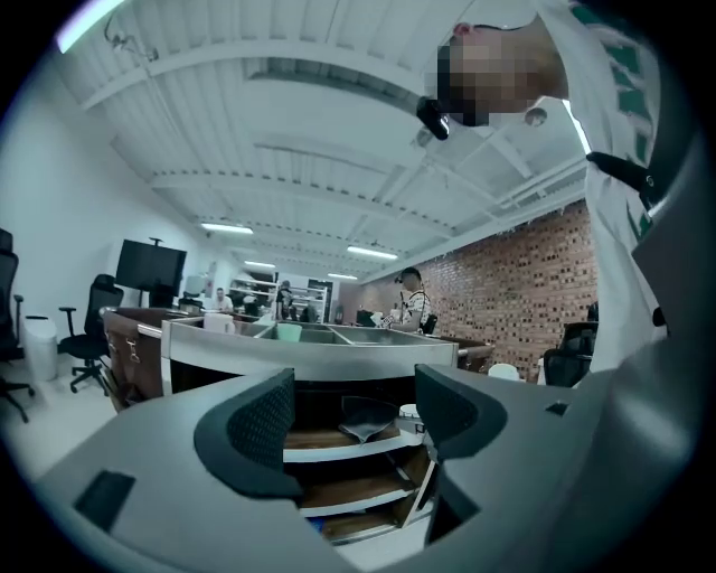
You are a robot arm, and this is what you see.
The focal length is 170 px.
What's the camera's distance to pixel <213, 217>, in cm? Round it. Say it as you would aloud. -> three hundred twenty-seven centimetres
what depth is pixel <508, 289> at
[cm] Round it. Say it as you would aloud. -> two hundred one centimetres
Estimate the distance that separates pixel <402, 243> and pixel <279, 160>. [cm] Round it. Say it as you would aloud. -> three hundred thirty-seven centimetres
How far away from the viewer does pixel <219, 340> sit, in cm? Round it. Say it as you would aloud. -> twenty-eight centimetres
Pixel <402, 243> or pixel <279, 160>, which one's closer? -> pixel <279, 160>
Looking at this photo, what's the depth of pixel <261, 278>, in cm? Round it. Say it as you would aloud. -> four hundred seventy-six centimetres
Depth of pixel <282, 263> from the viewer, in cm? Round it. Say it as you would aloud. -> four hundred seventy-six centimetres
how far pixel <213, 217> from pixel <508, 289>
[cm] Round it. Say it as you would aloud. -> six hundred seventeen centimetres
